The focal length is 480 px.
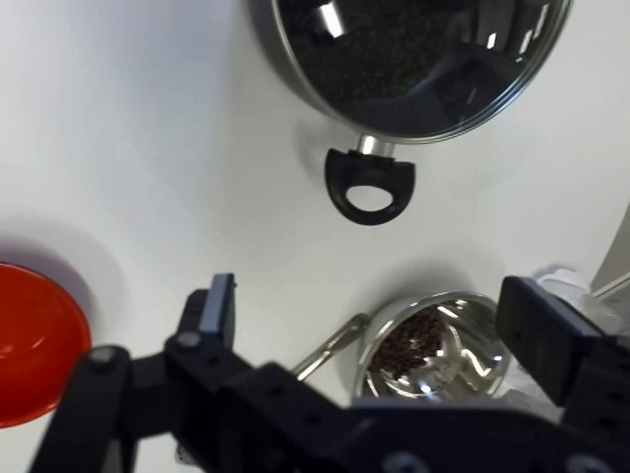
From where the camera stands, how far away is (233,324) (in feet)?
0.48

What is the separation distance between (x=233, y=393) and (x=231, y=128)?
0.38 m

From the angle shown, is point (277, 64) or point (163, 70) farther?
point (277, 64)

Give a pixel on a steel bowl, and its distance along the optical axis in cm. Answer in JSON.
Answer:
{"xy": [411, 368], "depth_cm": 61.1}

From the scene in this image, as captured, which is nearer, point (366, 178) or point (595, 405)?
point (595, 405)

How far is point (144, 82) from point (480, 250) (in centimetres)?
43.5

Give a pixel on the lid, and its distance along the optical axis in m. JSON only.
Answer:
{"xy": [398, 72], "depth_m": 0.475}

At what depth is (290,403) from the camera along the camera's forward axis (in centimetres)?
8.9

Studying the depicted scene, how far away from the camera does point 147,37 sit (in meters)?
0.39

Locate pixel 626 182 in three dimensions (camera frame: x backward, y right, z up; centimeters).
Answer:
(-65.7, 39.8, 7.0)

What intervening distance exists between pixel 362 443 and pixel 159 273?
1.377 feet

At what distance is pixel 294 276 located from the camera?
20.84 inches

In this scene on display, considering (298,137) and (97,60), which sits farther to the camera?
(298,137)

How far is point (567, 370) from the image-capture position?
13.0cm

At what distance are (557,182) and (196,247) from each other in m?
0.44

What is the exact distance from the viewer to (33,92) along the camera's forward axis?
0.37 m

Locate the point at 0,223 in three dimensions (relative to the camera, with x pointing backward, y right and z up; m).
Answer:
(-0.394, -0.271, 0.011)

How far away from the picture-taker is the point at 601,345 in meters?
0.12

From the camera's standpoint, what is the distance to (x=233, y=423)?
0.10m
